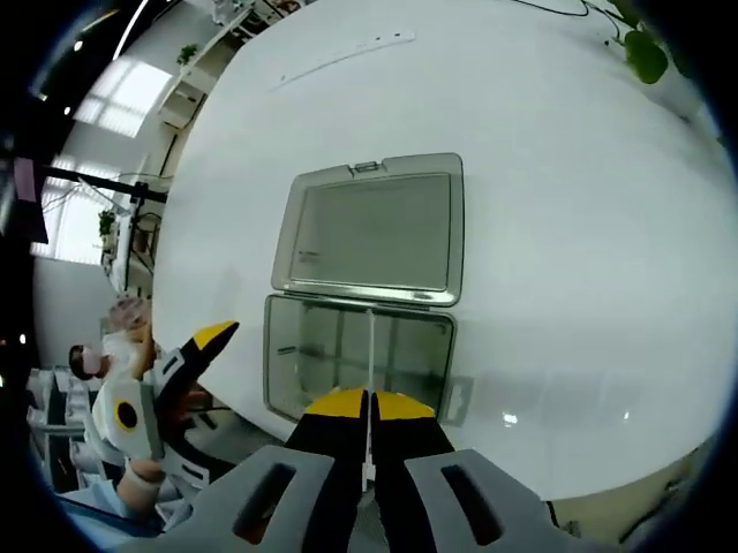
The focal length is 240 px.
**Question:** Is it the case that the point at (256, 153) is closer to the camera than the point at (383, 229)?
**Answer:** nope

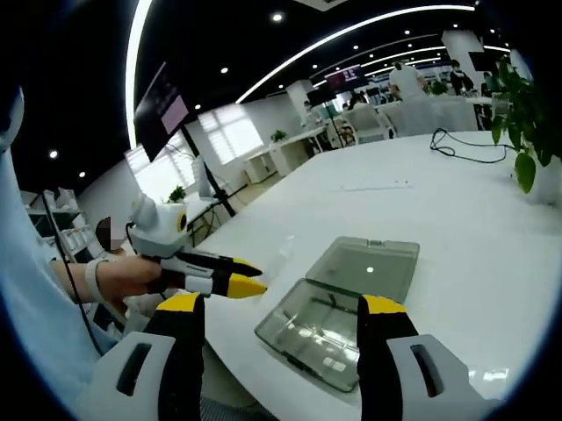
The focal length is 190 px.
**Question:** Is it the case that the point at (246, 259) is closer to the camera than the point at (251, 117)?
**Answer:** yep

